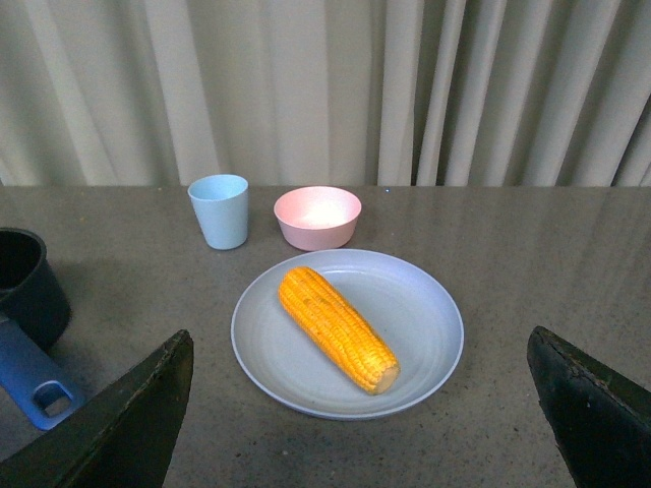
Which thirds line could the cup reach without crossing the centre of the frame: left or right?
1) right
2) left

2) left

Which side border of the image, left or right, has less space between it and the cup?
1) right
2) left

2) left

